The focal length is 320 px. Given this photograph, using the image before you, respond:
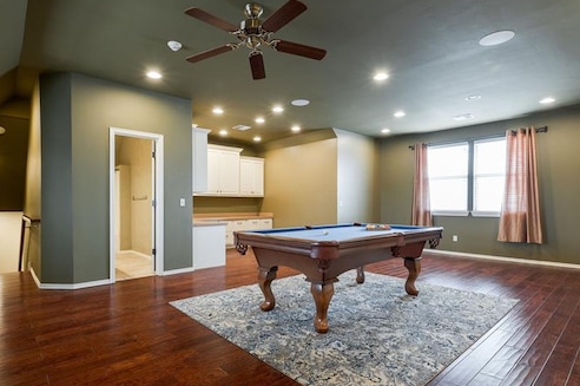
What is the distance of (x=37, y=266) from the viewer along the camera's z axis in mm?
3982

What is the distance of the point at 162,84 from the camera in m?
4.22

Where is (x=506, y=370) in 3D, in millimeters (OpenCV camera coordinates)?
(1404, 1165, 2154)

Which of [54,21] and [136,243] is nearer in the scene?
[54,21]

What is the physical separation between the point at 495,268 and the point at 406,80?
354 cm

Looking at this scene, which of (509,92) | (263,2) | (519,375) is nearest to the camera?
(519,375)

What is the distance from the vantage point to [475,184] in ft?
22.4

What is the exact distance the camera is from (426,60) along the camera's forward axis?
3.77m

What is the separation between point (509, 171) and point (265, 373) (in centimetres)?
616

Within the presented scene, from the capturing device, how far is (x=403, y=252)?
368cm

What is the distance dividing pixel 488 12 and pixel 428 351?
277 centimetres

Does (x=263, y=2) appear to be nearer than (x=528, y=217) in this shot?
Yes

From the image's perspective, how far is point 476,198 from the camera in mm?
6813

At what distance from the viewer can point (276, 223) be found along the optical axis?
8.29 m

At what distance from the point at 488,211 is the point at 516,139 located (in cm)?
142

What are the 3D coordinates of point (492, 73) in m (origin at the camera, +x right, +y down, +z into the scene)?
(2.47, -1.46, 4.24)

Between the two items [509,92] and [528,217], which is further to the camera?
[528,217]

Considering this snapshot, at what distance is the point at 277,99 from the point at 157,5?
2.68m

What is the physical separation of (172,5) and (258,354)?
2.78 metres

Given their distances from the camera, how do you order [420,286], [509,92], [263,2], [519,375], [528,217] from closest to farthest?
[519,375] < [263,2] < [420,286] < [509,92] < [528,217]

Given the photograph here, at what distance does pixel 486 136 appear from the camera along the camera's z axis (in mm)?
6708

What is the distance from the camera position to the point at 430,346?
2.44m

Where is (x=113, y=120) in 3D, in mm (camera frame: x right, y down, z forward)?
(-2372, -956, 4104)
